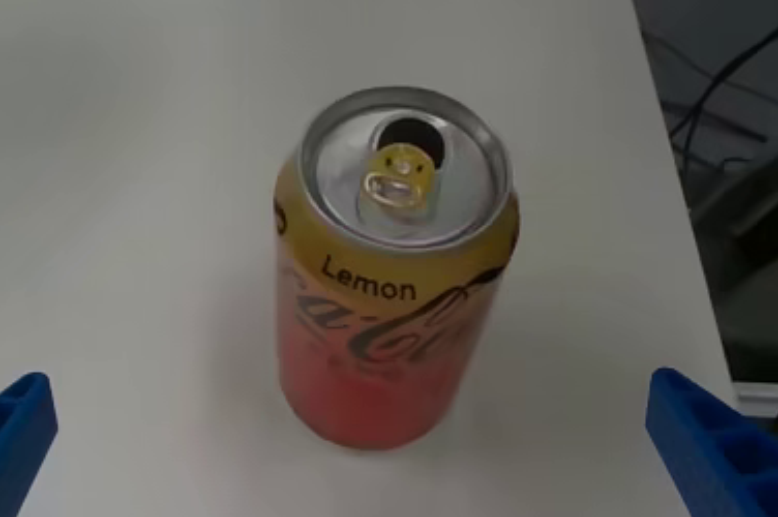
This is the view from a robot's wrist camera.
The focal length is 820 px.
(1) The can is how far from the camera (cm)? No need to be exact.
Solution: 20 centimetres
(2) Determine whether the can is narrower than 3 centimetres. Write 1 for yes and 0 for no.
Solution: 0
